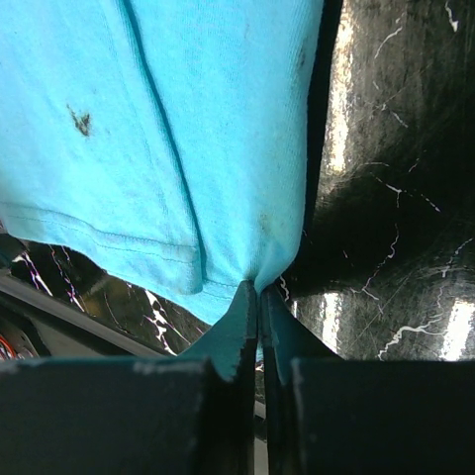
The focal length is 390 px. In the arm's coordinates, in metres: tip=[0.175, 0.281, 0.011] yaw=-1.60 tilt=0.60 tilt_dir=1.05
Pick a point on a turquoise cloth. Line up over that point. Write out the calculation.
Turquoise cloth: pixel (133, 129)
Where the gripper would land: (261, 290)
Error right in the picture ~ -0.047 m
Error up in the picture ~ 0.058 m
Picture right, in the arm's axes = (cos(yaw), sin(yaw)) = (cos(-1.60), sin(-1.60)) = (-0.029, -1.000)
Picture up, in the arm's axes = (-sin(yaw), cos(yaw)) = (1.000, -0.029)
Move = error right * picture right + error up * picture up = -0.047 * (-0.029, -1.000) + 0.058 * (1.000, -0.029) = (0.059, 0.045) m
New position = tip + move = (0.175, 0.281) + (0.059, 0.045) = (0.234, 0.326) m
Length of the move = sqrt(0.059**2 + 0.045**2) = 0.074 m
Lined up before the move (within 0.02 m)? 0.074 >= 0.02, so no
